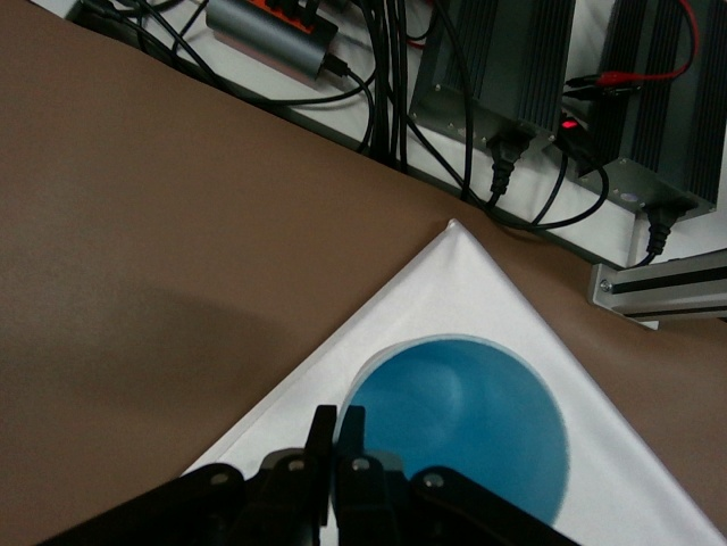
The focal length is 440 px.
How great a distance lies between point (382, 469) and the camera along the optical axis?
117mm

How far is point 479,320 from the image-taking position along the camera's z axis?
362 millimetres

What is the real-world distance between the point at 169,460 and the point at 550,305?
0.325m

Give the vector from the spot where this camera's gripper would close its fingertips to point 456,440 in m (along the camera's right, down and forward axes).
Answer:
(0.051, 0.011, 0.034)

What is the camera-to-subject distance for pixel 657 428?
40.5cm

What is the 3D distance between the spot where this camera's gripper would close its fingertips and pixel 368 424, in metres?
0.041

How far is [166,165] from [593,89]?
14.83 inches

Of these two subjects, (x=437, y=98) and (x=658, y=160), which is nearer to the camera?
(x=437, y=98)

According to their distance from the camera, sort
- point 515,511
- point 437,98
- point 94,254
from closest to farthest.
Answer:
point 515,511
point 94,254
point 437,98

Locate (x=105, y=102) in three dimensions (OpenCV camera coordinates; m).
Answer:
(-0.185, -0.124, 0.309)

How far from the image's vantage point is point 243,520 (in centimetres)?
8.9

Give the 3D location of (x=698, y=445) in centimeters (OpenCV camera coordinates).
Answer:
(31.5, 15.9, 41.6)

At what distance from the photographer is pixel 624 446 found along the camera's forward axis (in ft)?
1.240

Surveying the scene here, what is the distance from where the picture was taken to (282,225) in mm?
332

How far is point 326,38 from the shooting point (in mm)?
341

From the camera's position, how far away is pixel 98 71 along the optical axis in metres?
0.311

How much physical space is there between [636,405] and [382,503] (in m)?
0.398

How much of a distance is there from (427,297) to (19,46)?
1.106 feet

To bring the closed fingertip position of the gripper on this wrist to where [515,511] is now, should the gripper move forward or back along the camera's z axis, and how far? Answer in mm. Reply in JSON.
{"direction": "back", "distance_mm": 66}

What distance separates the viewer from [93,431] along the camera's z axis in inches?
10.84

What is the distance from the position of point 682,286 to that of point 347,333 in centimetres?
25.2

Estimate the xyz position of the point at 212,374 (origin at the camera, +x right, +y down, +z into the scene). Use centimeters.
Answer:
(-10.6, 6.6, 30.1)

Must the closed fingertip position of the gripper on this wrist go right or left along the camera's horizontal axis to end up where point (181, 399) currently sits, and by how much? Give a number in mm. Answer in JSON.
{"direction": "left", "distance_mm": 114}

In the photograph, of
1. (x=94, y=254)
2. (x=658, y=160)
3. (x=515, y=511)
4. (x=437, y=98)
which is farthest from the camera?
(x=658, y=160)

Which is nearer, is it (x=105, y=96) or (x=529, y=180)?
(x=105, y=96)

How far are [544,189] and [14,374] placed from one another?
43.4 centimetres

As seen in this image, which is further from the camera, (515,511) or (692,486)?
(692,486)
